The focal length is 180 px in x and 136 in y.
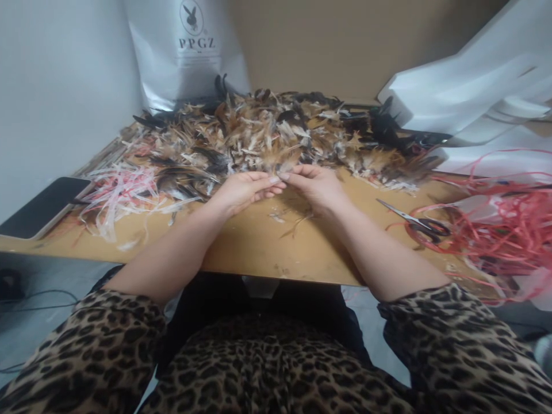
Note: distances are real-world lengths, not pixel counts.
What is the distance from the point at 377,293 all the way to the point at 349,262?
61 millimetres

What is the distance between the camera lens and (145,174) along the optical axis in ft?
1.14

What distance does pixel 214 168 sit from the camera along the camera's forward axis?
35.3 cm

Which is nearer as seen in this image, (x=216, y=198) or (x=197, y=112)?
(x=216, y=198)

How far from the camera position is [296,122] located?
37.3 cm

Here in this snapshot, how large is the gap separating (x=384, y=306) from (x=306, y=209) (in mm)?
214

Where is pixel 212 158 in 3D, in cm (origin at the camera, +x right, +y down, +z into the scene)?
(-13.0, -13.2, 35.3)

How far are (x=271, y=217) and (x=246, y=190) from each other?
10.0cm

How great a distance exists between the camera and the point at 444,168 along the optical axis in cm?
45.9

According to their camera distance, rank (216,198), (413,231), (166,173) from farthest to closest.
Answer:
1. (413,231)
2. (166,173)
3. (216,198)

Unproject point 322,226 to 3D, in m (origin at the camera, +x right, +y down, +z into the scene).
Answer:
(0.082, 0.048, 0.352)

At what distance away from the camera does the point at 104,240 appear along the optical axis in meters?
0.27

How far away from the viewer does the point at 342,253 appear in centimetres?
32.6

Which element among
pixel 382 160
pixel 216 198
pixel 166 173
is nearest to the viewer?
pixel 216 198

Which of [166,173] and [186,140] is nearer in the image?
[166,173]

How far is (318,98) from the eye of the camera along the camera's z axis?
1.941 ft

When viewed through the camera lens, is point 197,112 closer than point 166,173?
No

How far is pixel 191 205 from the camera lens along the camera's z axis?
0.34 metres

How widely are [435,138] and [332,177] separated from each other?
488mm

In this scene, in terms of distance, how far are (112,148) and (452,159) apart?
2.579ft

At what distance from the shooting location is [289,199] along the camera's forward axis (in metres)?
0.38

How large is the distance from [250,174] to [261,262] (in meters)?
0.19

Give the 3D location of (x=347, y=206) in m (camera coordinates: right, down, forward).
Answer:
(0.097, -0.001, 0.269)
